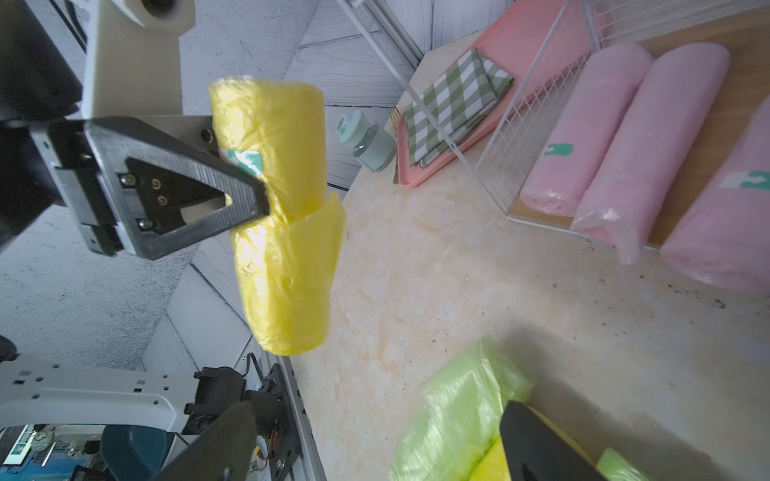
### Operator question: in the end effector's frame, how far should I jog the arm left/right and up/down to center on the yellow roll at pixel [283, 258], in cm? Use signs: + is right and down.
[-4.9, -2.6]

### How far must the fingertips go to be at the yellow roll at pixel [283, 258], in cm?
7.9

